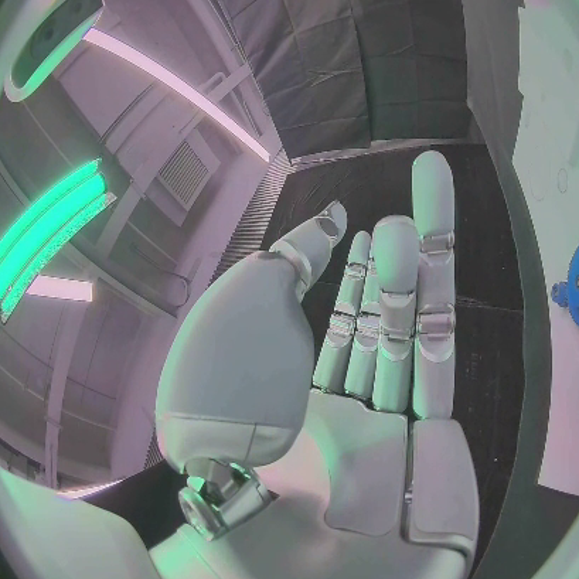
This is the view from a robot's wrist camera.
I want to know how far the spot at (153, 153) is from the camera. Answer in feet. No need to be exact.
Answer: Somewhere near 4 feet.
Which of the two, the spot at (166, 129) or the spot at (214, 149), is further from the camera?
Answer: I'd go with the spot at (214, 149).
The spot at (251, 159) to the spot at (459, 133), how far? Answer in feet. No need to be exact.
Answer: Around 6 feet.
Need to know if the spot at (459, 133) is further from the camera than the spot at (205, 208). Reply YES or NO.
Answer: NO
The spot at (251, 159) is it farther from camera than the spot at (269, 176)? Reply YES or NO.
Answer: YES
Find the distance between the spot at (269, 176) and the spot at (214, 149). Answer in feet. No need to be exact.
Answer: That's roughly 2 feet.
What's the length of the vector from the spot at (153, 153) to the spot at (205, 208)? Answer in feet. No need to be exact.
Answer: Somewhere around 2 feet.
